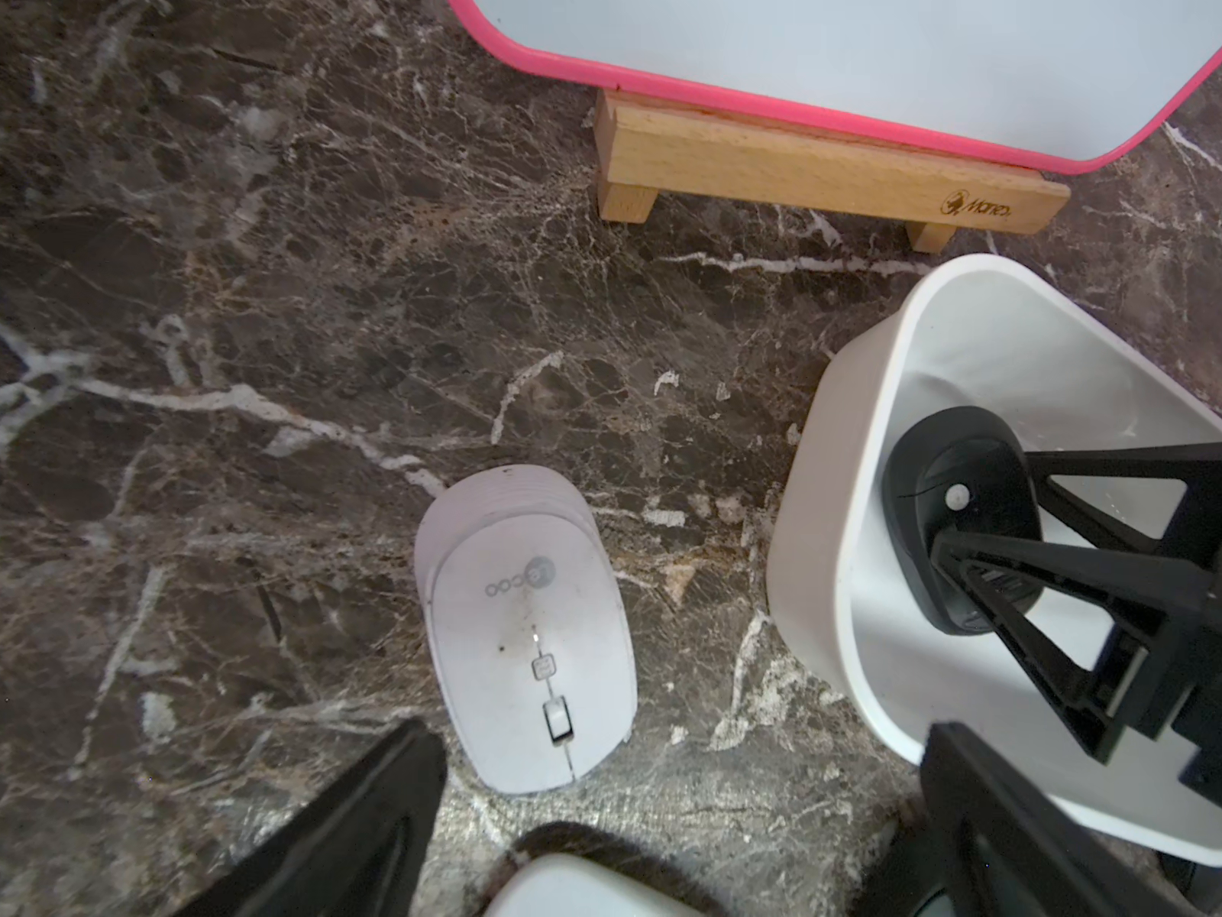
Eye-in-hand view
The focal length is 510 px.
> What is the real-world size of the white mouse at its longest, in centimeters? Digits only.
10
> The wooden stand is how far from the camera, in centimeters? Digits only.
17
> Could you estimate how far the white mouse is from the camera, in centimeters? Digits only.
15
